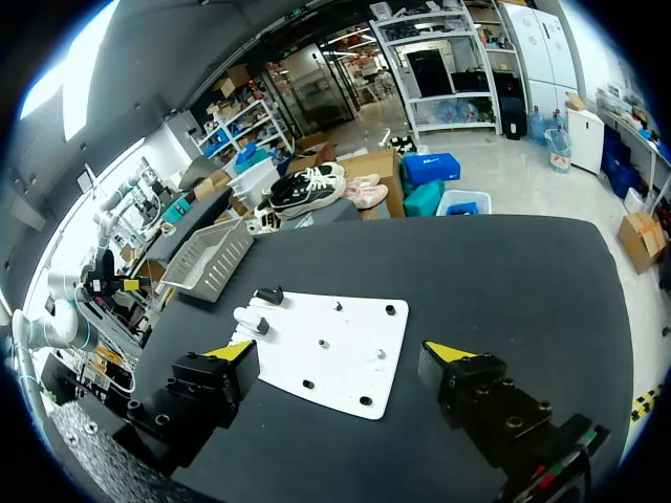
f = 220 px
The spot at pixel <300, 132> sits 3.121 m from the camera.
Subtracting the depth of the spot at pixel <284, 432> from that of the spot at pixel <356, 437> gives -0.030 m.
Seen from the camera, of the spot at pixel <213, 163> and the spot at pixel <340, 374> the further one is the spot at pixel <213, 163>.
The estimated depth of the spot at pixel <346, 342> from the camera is 0.280 m.
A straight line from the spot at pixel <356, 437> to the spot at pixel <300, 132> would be 3.803 m long.
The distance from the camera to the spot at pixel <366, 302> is 0.310 m.
